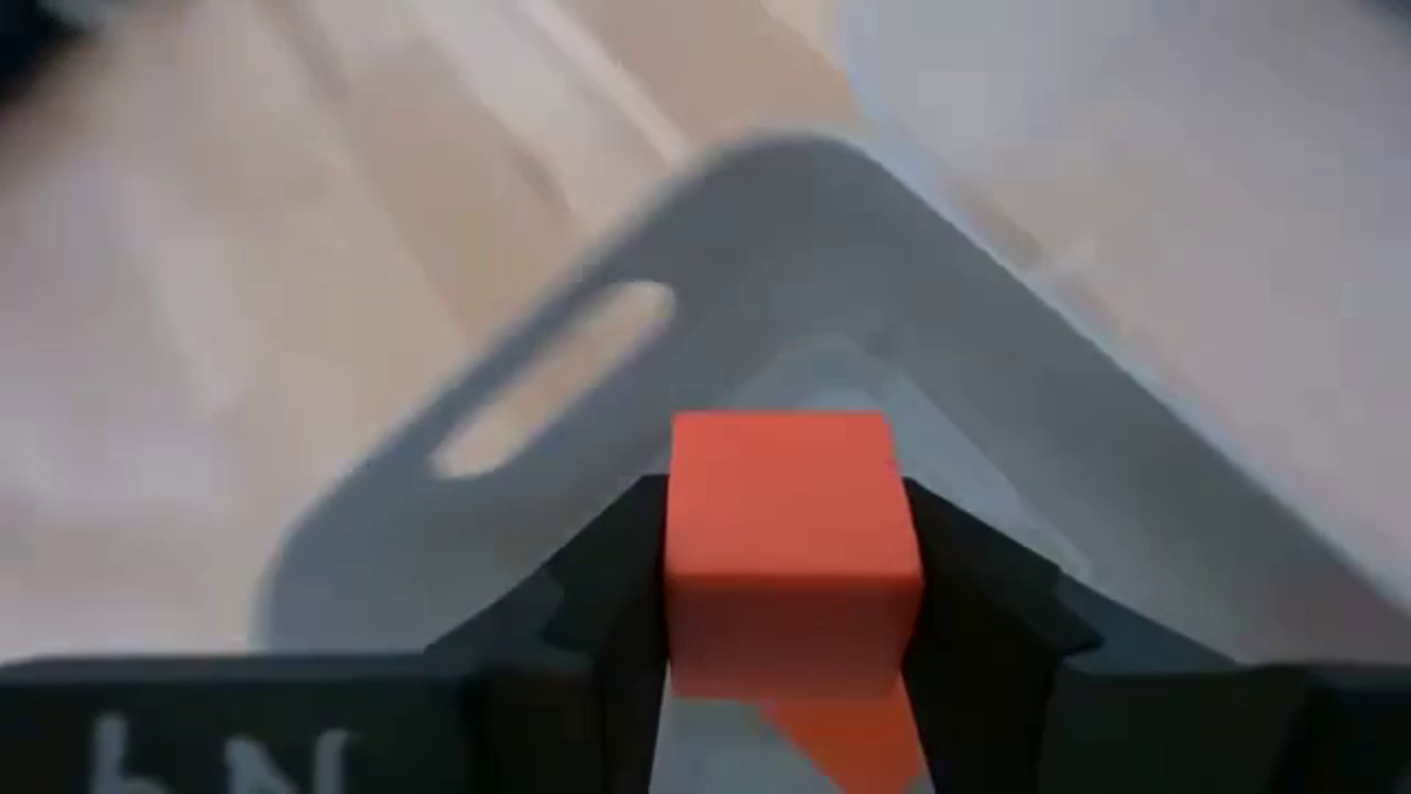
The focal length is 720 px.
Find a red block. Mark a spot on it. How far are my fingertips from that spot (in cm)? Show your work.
Where the fingertips would meet: pixel (772, 512), depth ≈ 10.9 cm
Red block: pixel (788, 552), depth ≈ 8.6 cm
Ahead = object depth - fingertip depth = 8.6 - 10.9 = -2.3 cm
Right of the fingertips ≈ 0.0 cm
Down from the fingertips ≈ 0.1 cm
Distance = √(ahead² + right² + down²) = √((-2.3)² + 0.0² + 0.1²) = 2.3 cm
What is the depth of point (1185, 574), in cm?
15.6
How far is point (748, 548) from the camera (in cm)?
8.7
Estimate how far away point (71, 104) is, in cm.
31.6
